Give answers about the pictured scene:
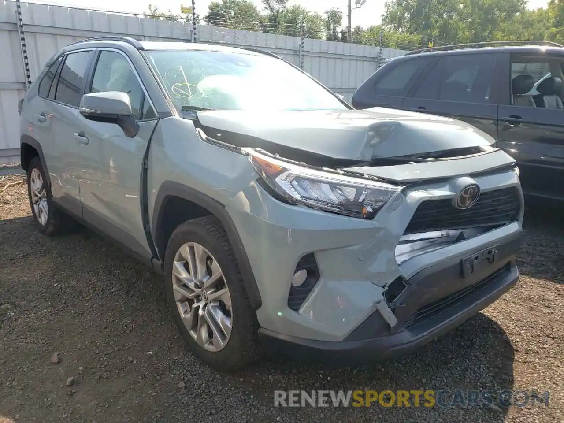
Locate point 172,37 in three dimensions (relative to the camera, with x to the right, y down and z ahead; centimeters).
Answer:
(-233, -370, 953)

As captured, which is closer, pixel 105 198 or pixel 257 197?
pixel 257 197

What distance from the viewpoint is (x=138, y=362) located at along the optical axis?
248cm

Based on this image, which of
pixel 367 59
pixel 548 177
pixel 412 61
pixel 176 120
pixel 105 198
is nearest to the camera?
pixel 176 120

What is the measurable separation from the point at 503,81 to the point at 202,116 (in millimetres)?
3620

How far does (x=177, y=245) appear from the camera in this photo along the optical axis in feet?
7.83

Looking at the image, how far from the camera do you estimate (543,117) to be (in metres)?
4.31

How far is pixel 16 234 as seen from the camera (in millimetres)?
4531

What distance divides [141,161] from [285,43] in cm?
991

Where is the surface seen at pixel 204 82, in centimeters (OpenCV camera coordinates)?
(-50, -83, 288)

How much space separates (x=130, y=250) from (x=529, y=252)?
3.37 m

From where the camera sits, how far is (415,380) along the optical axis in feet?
7.64

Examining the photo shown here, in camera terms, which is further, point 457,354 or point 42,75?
point 42,75

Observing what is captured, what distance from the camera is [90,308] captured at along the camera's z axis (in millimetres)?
3076

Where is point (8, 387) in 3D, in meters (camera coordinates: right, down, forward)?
(-1.39, 0.90, 2.27)

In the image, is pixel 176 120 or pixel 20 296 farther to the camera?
pixel 20 296

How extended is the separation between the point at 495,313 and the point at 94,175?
2.89 meters

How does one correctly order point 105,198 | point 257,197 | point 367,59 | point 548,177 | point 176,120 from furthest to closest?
point 367,59, point 548,177, point 105,198, point 176,120, point 257,197

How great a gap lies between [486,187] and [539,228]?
2.96 metres

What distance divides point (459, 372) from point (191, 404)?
140 cm

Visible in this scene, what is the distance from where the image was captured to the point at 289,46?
38.4 ft

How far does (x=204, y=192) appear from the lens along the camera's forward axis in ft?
7.13

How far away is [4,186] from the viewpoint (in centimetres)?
642
